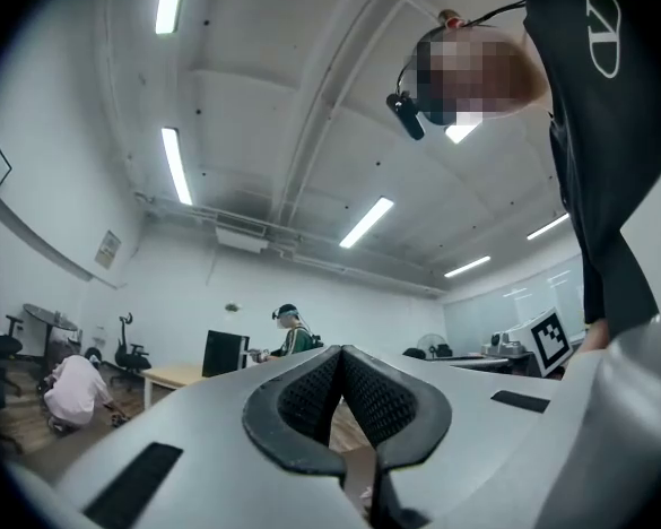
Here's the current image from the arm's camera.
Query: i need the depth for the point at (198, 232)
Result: Roughly 318 centimeters.
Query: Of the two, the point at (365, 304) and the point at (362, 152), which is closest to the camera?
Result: The point at (362, 152) is nearer.
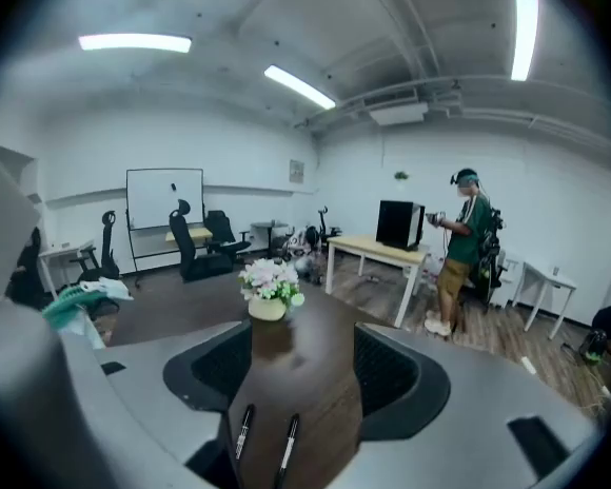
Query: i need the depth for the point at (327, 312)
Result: Roughly 54 centimeters.
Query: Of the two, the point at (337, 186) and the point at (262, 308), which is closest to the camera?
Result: The point at (262, 308) is nearer.
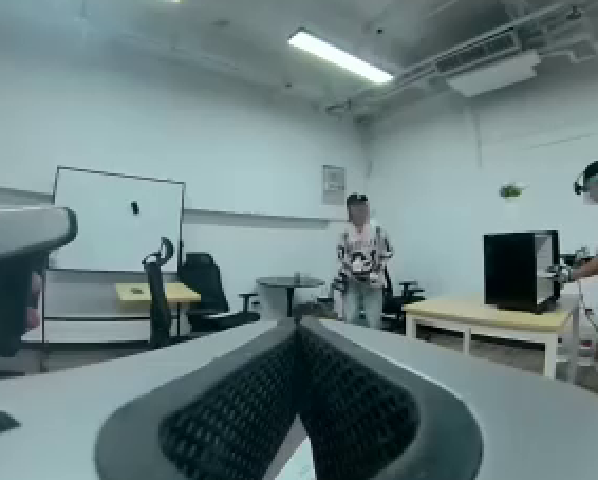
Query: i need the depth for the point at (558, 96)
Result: Roughly 258 centimeters.
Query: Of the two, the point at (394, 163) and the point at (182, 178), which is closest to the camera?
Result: The point at (182, 178) is nearer.
